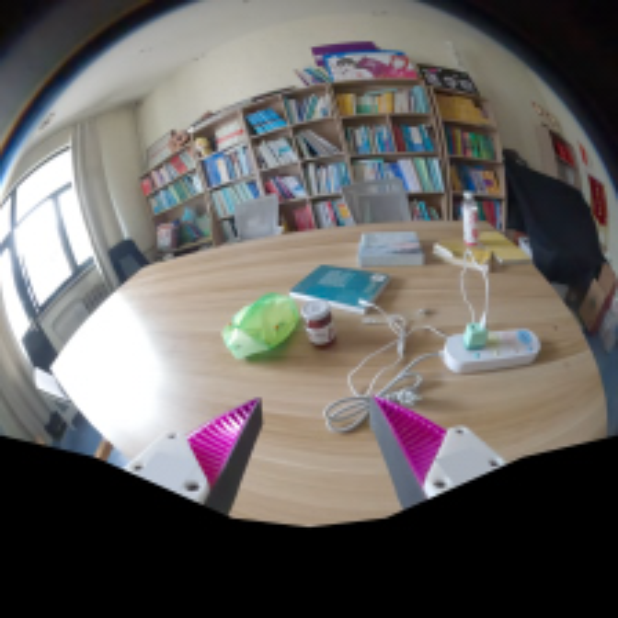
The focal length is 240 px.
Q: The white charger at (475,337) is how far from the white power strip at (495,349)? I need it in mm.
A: 61 millimetres.
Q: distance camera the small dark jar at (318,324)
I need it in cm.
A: 45.7 centimetres.
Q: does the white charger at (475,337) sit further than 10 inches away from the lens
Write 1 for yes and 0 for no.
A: 1
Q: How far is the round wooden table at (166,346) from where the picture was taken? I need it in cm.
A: 62.7 centimetres.
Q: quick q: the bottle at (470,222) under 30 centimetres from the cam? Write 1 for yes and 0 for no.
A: 0
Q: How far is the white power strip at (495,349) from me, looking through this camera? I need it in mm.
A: 338 millimetres.
